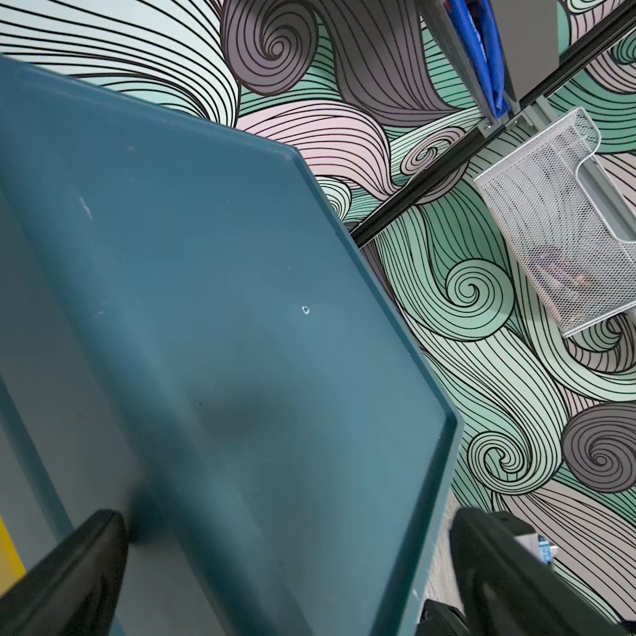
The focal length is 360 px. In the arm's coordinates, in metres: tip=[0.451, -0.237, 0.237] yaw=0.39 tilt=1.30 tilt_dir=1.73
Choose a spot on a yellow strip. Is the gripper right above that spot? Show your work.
Yellow strip: at (2, 564)
Going straight down, the gripper lands at: (274, 527)
Offset right in the image ≈ -0.040 m
Offset up in the image ≈ 0.013 m, after correcting for the viewing angle (in raw pixels, the point is below the landing spot)
Image right, in the arm's axes = (cos(yaw), sin(yaw)) = (cos(0.39), sin(0.39)) = (0.925, 0.380)
Image up, in the arm's axes = (-sin(yaw), cos(yaw)) = (-0.380, 0.925)
Move = offset right × image right + offset up × image up = -0.040 × (0.925, 0.380) + 0.013 × (-0.380, 0.925) = (-0.042, -0.003) m
New position = tip + move = (0.451, -0.237) + (-0.042, -0.003) = (0.409, -0.240) m
Distance to move = √((-0.042)² + (-0.003)²) = 0.042 m
Lined up (within 0.02 m)? 0.042 ≥ 0.02, so no
